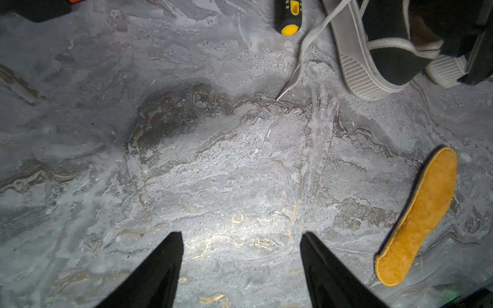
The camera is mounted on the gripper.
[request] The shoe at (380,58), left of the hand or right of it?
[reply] Right
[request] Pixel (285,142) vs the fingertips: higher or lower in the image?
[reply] Higher
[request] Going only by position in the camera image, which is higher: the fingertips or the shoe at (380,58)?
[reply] The shoe at (380,58)
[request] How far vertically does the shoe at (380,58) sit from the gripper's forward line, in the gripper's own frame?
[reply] Up: 8.2 cm
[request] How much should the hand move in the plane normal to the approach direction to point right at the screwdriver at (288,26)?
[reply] Right: 5.0 cm; up: 11.2 cm
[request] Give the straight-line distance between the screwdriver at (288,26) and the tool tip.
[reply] 20.2 cm
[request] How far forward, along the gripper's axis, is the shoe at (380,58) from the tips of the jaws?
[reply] 16.1 cm
